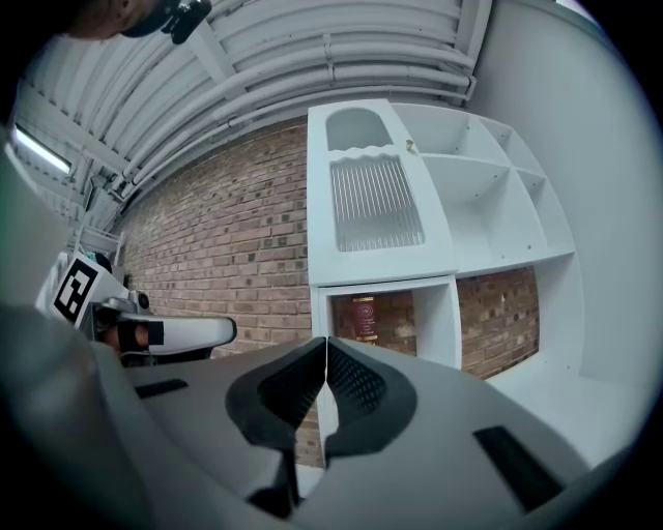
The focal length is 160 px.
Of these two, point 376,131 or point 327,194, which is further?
point 376,131

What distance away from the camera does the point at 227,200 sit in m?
0.811

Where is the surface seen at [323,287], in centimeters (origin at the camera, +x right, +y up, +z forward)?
(-1.4, -4.8, 30.6)

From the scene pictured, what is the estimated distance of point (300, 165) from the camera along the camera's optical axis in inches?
30.55

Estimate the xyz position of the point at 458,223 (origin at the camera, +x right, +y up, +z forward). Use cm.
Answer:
(51.6, 16.3, 52.0)

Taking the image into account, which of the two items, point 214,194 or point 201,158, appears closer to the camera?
point 214,194

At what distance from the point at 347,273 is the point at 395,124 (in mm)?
469

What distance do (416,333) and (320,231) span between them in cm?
44.5

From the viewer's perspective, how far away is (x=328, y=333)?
0.946 feet

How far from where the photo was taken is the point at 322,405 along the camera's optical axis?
249mm

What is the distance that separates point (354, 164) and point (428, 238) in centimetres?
25.2

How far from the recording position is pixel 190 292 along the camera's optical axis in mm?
714

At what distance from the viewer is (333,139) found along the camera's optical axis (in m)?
0.384

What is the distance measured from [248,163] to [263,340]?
41.87 inches

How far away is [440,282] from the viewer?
27.5cm

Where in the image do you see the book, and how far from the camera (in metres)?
[363,319], 0.298 metres

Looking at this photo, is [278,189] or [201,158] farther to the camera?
[201,158]

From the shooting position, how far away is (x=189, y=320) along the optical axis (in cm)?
9.8
